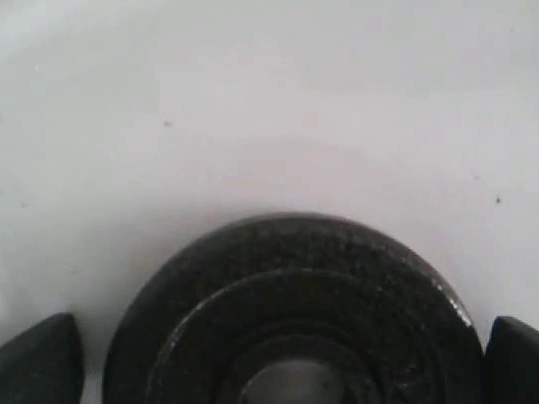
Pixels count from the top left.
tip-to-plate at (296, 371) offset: Right 4 millimeters, down 7 millimeters, forward 1 millimeter.
